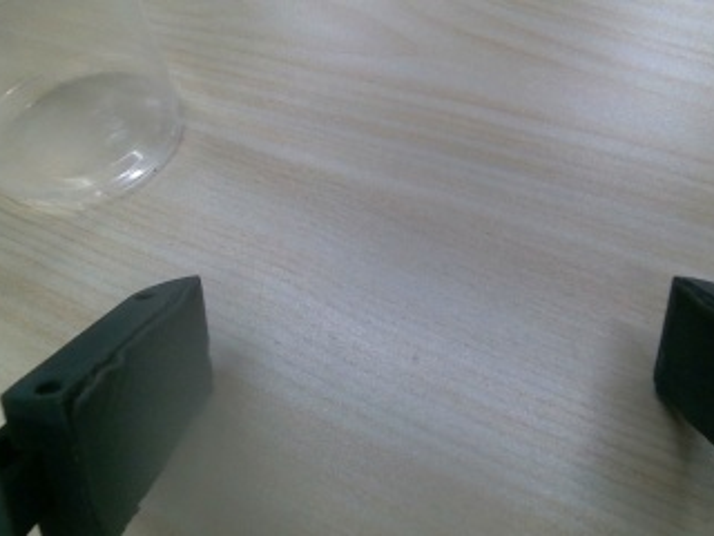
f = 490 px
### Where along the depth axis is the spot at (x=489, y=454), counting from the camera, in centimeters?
about 9.2 centimeters

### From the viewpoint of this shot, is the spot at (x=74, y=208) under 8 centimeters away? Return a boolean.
false

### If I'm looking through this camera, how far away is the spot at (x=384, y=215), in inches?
about 4.7 inches

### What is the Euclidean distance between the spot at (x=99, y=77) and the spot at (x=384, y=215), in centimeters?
about 9.2 centimeters

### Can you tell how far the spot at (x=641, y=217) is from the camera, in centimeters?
about 11.4 centimeters

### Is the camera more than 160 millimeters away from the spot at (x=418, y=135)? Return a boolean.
false

